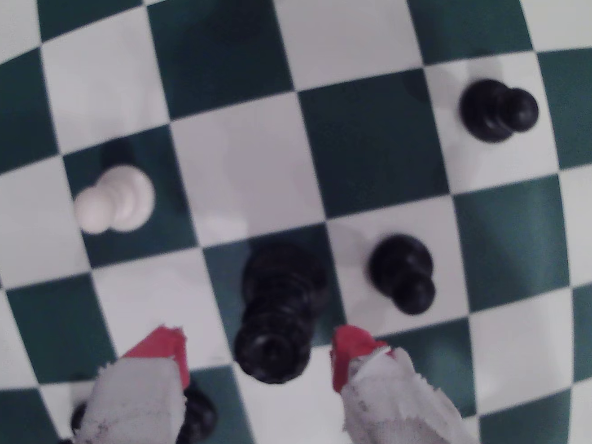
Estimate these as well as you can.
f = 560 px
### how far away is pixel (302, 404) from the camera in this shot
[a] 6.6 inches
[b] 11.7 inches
[a]

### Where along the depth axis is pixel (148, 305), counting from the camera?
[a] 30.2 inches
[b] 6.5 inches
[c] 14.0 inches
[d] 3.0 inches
[b]

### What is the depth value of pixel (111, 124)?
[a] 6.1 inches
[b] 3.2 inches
[a]

